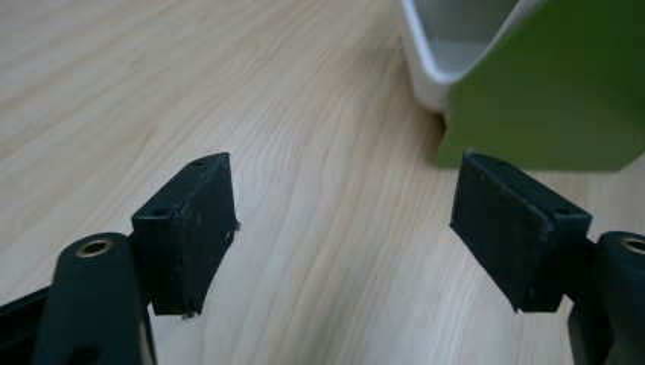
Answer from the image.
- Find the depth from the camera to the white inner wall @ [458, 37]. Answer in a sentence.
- The estimated depth of the white inner wall @ [458, 37] from the camera is 11.3 in.
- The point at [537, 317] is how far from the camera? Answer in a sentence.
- The camera sees the point at [537, 317] at a depth of 6.5 in.
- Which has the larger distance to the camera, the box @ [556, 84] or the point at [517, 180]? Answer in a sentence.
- Of the box @ [556, 84] and the point at [517, 180], the one sitting further away is the box @ [556, 84].
